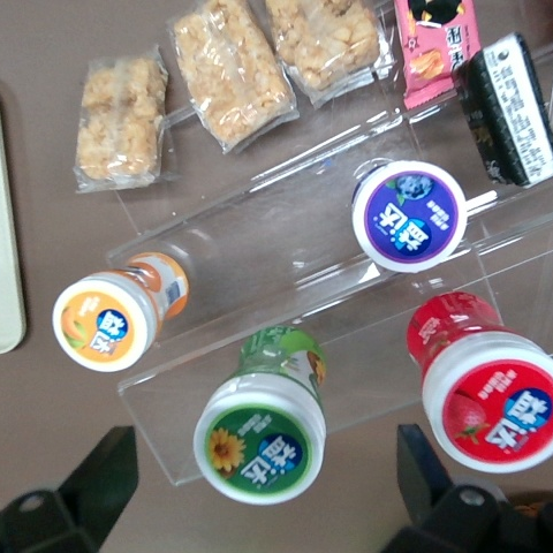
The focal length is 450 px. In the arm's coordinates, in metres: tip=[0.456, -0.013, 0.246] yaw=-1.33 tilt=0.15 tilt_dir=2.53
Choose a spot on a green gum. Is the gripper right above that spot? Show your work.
Green gum: at (262, 430)
Spot straight below the gripper: (284, 387)
Gap right in the image ~ -0.008 m
Gap up in the image ~ -0.016 m
Image right, in the arm's axes = (cos(yaw), sin(yaw)) = (cos(-1.33), sin(-1.33)) = (0.238, -0.971)
Image up, in the arm's axes = (-sin(yaw), cos(yaw)) = (0.971, 0.238)
Move = gap right * image right + gap up * image up = -0.008 * (0.238, -0.971) + (-0.016) * (0.971, 0.238) = (-0.017, 0.004) m
Target = tip + move = (0.456, -0.013) + (-0.017, 0.004) = (0.439, -0.009) m
Length of the move = sqrt((-0.017)**2 + 0.004**2) = 0.017 m
Lined up (within 0.02 m)? 0.017 < 0.02, so yes
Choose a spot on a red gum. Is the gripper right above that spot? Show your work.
Red gum: at (490, 386)
Spot straight below the gripper: (284, 387)
Gap right in the image ~ 0.081 m
Gap up in the image ~ 0.006 m
Image right, in the arm's axes = (cos(yaw), sin(yaw)) = (cos(-1.33), sin(-1.33)) = (0.238, -0.971)
Image up, in the arm's axes = (-sin(yaw), cos(yaw)) = (0.971, 0.238)
Move = gap right * image right + gap up * image up = 0.081 * (0.238, -0.971) + 0.006 * (0.971, 0.238) = (0.025, -0.077) m
Target = tip + move = (0.456, -0.013) + (0.025, -0.077) = (0.481, -0.090) m
Length of the move = sqrt(0.025**2 + (-0.077)**2) = 0.081 m
Lined up (within 0.02 m)? 0.081 >= 0.02, so no
